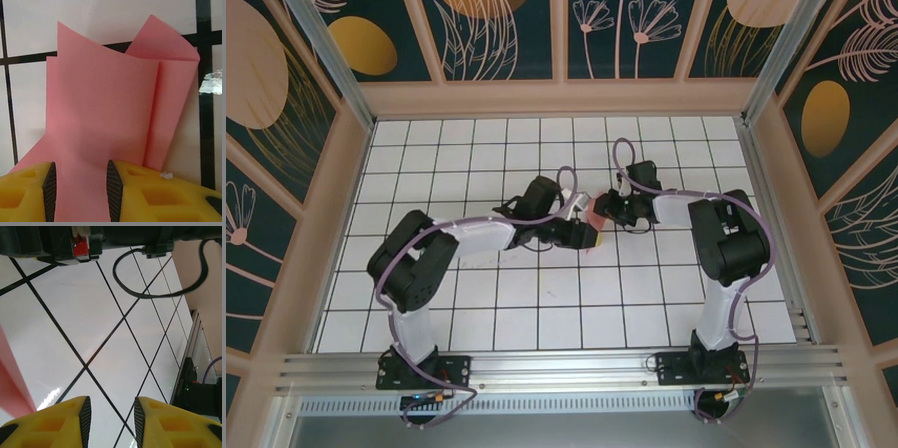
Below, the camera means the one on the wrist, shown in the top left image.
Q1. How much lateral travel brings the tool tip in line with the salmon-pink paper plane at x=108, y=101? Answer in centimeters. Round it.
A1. 1 to the right

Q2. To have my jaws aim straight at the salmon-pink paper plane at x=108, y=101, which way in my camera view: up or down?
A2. up

